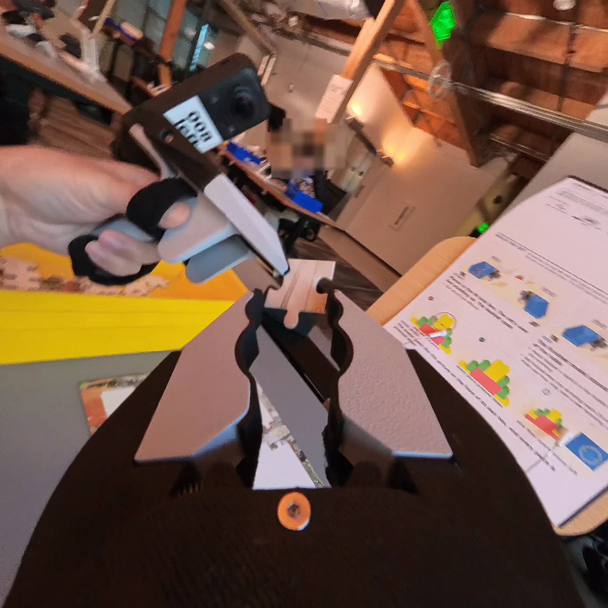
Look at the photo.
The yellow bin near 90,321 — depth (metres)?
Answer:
0.284 metres
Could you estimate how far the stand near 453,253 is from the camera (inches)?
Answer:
17.2 inches
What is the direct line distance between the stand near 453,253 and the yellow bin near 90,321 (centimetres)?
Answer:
48.1 centimetres
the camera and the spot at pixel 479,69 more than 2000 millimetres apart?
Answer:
yes
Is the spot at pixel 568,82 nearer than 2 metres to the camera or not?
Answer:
no
